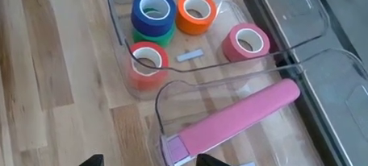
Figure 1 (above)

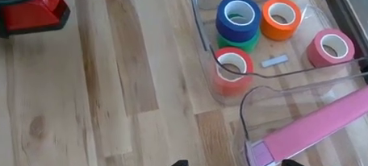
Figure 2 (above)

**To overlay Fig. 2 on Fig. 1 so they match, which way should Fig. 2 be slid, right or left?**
left

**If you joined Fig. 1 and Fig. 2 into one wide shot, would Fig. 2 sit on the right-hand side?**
no

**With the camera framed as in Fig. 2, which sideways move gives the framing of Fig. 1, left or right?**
right

